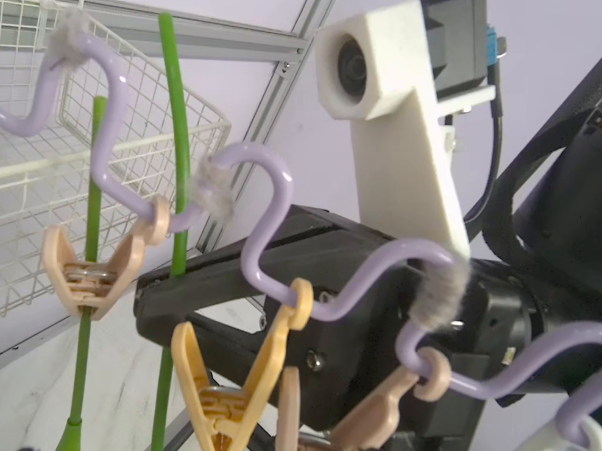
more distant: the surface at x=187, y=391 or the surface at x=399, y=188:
The surface at x=399, y=188.
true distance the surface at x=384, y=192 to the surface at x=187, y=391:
10.2 cm.
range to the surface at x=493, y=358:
13.8 cm.
